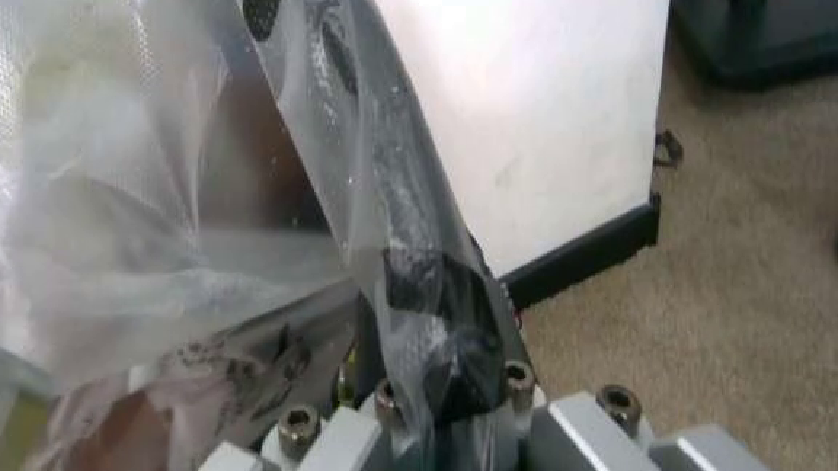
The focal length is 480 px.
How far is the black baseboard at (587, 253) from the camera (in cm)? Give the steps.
Real size ≈ 5.0 cm
Edge pixels: (579, 237), (598, 272)
Size in pixels = sqrt((598 - 579)^2 + (272 - 237)^2) = 40 px
Distance = focal length * real size / size in pixels = 480 * 5.0 / 40 = 60.0 cm
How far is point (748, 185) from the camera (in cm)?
58.9
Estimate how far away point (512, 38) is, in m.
0.422
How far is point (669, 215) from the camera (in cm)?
59.7
